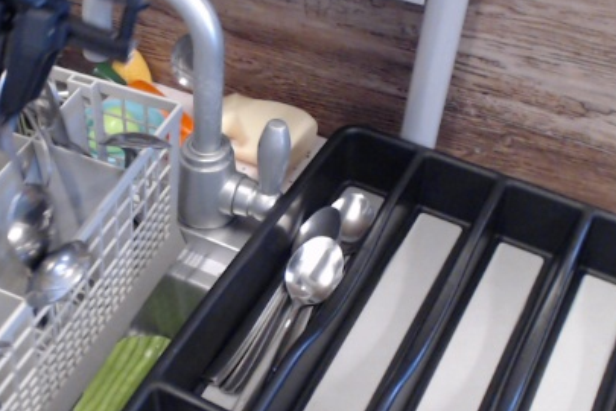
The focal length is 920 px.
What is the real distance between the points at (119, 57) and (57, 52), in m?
0.04
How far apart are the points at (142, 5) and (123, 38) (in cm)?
1.7
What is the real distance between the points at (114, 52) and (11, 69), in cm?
4.4
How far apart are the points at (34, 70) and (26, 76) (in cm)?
0.5
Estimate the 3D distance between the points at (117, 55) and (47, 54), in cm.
2.9
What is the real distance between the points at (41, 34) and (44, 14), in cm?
0.8
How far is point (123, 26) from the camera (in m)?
0.38
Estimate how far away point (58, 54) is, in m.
0.41
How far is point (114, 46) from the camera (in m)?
0.38
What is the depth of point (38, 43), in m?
0.38
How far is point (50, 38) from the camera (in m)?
0.38
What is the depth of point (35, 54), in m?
0.38
